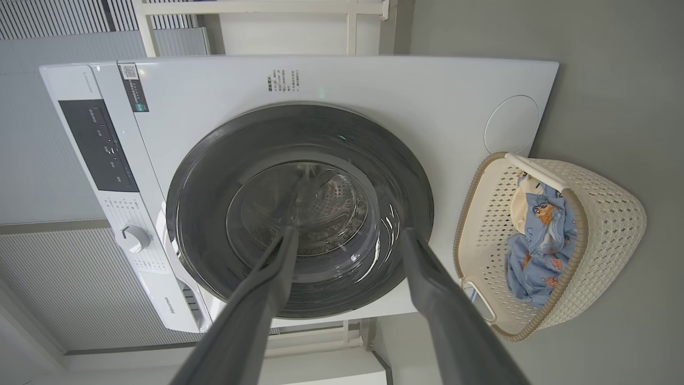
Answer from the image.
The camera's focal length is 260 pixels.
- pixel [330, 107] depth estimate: 0.37 metres.
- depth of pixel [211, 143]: 0.37 metres.
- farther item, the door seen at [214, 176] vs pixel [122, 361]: Pixel [122, 361].
